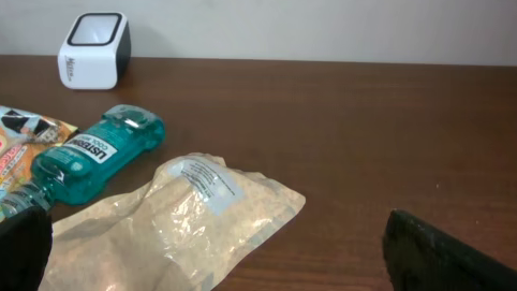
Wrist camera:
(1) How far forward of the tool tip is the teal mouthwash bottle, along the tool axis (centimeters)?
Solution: 19.4 centimeters
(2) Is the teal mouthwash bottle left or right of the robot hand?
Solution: left
